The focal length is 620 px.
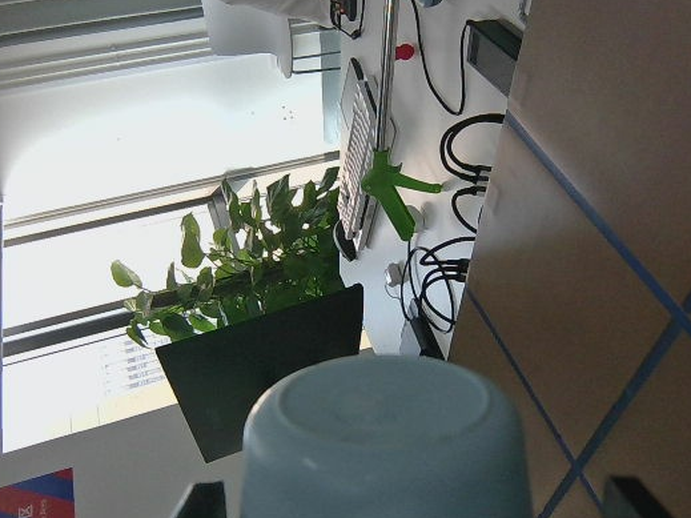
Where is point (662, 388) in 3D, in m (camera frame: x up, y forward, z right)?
(-0.092, 0.434, 0.226)

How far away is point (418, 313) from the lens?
3.690 feet

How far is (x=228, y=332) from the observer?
2.941 ft

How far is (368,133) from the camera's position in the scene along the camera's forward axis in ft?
3.52

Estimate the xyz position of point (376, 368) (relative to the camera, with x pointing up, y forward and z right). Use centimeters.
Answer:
(-2.4, 13.8, 0.7)

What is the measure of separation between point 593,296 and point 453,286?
17.05 inches

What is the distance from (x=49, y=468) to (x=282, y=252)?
1335 mm

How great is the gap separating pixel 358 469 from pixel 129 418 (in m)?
2.71

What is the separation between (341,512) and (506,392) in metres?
0.61

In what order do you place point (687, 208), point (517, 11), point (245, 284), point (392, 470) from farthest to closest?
point (245, 284)
point (517, 11)
point (687, 208)
point (392, 470)

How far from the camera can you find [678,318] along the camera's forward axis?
402 mm

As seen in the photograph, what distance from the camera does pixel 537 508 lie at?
682 millimetres

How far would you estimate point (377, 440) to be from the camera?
0.11 m

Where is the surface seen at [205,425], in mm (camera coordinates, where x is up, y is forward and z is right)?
(-292, 1088, -245)

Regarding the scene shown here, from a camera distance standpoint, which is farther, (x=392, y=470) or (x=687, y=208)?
(x=687, y=208)

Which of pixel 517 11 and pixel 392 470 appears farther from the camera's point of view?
pixel 517 11

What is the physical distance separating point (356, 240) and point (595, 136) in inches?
37.95

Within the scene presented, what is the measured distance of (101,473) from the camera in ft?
7.94

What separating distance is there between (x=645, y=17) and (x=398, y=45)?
0.59m

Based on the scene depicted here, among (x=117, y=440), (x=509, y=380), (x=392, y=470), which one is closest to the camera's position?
(x=392, y=470)

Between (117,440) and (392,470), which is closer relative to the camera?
(392,470)

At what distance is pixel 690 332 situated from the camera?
395 millimetres

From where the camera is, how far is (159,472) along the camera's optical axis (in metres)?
2.42
